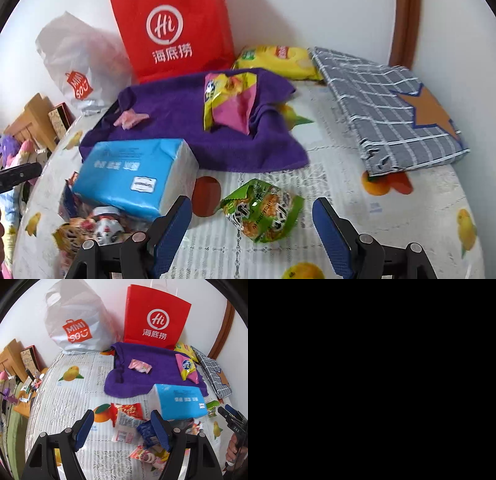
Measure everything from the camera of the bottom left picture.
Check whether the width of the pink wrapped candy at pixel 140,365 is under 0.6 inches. no
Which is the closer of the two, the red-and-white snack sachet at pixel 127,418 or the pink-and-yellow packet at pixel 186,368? the red-and-white snack sachet
